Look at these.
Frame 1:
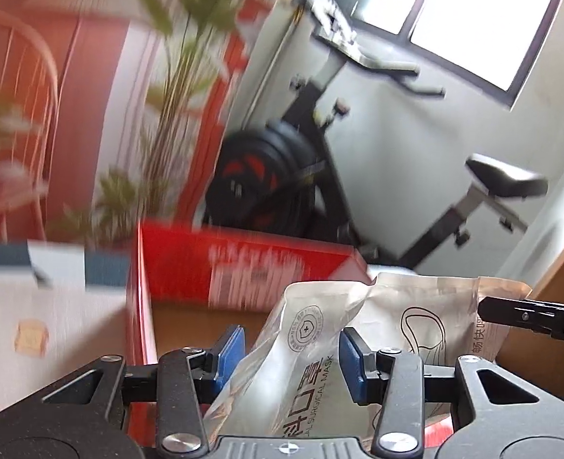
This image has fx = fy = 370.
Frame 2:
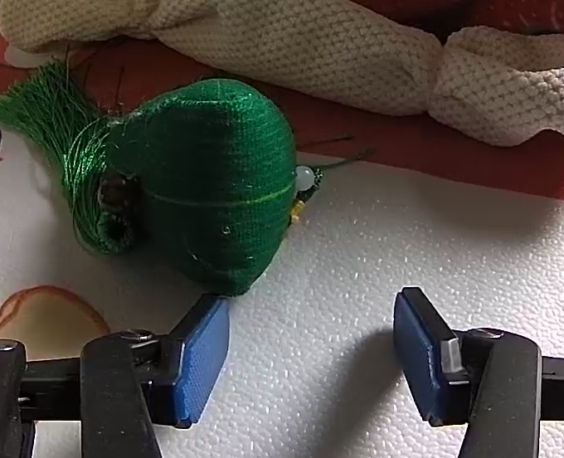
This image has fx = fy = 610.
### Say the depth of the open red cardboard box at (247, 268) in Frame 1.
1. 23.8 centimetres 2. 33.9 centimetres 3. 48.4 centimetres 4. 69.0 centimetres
3

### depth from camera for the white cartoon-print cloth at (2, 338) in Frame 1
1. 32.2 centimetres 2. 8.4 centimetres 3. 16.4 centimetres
1

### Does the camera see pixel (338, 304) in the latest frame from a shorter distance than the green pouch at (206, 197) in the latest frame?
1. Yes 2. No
2

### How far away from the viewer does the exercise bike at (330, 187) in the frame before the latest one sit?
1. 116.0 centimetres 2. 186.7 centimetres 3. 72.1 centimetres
1

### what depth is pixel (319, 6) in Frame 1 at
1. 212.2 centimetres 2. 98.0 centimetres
2

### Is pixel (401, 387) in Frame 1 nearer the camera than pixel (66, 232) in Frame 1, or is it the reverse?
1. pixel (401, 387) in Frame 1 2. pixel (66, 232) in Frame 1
1

